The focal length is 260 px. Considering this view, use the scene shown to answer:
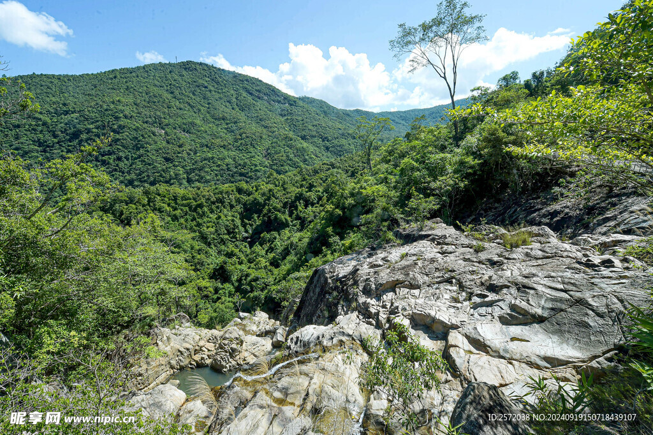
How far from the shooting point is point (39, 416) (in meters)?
4.50

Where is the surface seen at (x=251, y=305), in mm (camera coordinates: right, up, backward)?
(-12599, -14744, -43906)

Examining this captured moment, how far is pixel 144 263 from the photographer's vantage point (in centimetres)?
1612

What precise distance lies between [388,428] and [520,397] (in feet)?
7.31

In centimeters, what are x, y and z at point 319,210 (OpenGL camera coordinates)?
(-152, 138, -5400)

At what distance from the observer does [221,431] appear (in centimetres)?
534

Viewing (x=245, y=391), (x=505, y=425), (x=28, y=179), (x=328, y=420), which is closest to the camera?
(x=505, y=425)

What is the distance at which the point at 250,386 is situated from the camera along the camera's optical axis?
21.9 ft

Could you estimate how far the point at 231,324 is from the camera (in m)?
27.1

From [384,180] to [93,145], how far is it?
20564mm

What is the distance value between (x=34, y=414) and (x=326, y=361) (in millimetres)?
5647

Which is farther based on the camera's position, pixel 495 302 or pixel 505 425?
pixel 495 302

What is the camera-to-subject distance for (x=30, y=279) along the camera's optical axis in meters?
9.47

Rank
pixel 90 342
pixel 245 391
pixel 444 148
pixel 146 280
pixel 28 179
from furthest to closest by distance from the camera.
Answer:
pixel 444 148, pixel 146 280, pixel 90 342, pixel 28 179, pixel 245 391

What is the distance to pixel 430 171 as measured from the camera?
1716 centimetres

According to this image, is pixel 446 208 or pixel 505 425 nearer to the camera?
pixel 505 425

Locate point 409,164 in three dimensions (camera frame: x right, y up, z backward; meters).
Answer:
(5.95, 3.79, -18.83)

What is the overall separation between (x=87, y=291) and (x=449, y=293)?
14.9 m

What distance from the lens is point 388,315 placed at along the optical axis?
8.67m

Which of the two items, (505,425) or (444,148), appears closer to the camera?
(505,425)

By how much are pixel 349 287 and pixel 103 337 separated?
12672 mm

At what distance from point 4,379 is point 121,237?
1291 centimetres

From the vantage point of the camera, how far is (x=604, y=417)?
10.8 feet
